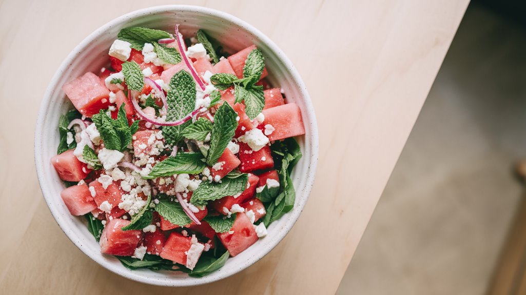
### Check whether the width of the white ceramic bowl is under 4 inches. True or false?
false

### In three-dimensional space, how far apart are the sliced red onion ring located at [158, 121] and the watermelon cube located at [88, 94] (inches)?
2.4 inches

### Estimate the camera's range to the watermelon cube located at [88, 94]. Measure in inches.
20.5 inches

